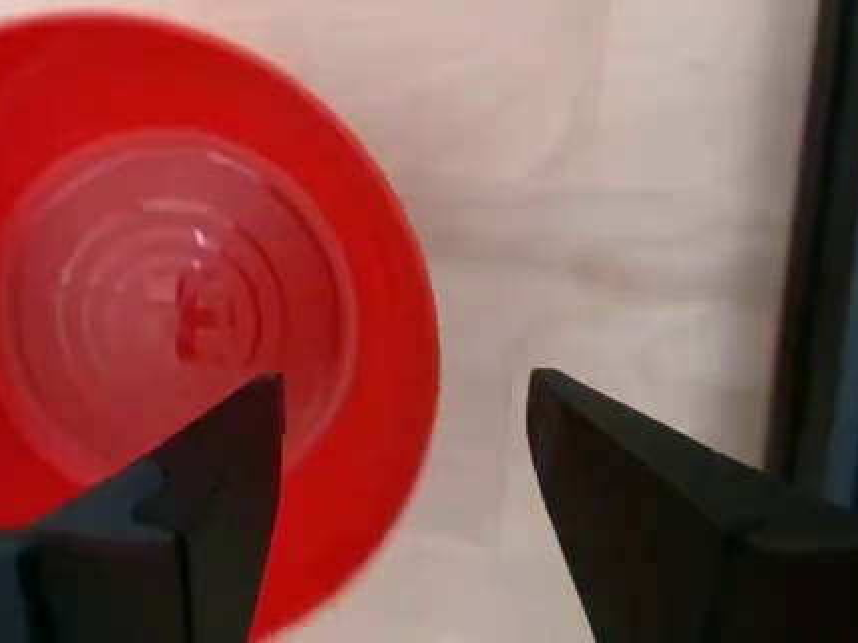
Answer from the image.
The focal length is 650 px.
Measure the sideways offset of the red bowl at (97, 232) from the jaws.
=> Left 7 cm
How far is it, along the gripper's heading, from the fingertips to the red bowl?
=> 5 cm
